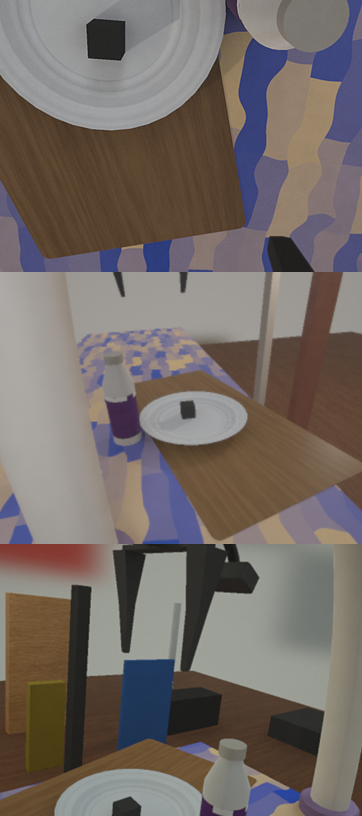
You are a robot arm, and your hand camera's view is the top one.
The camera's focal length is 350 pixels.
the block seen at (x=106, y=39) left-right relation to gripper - Left
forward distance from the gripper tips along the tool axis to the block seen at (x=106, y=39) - 21cm
